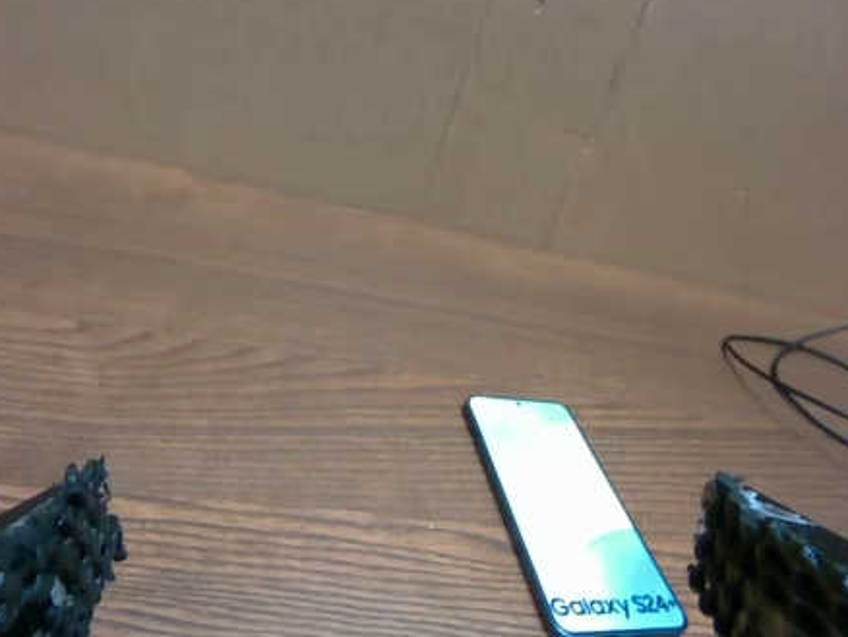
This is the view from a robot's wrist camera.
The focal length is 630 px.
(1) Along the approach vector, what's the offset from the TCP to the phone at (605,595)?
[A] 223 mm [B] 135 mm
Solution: B
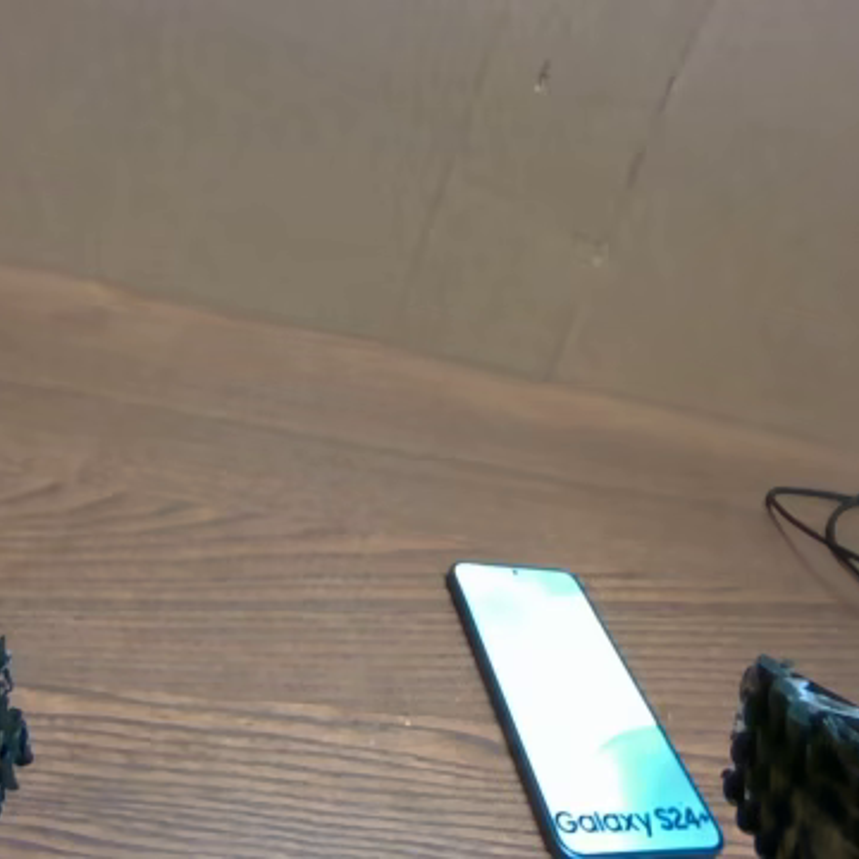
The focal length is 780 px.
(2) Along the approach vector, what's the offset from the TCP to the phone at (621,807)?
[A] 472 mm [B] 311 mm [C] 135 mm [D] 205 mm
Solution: C
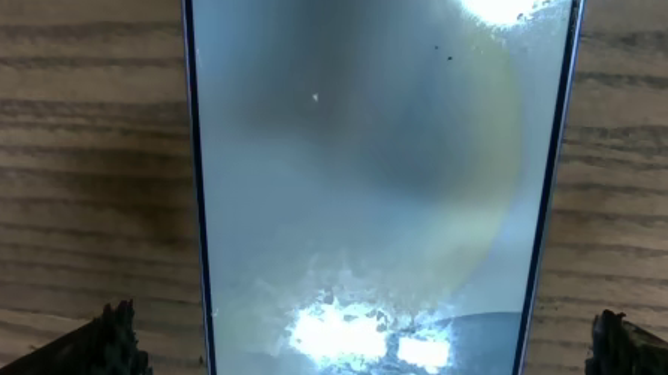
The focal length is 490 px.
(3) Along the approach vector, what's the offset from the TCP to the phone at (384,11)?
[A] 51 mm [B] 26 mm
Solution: B
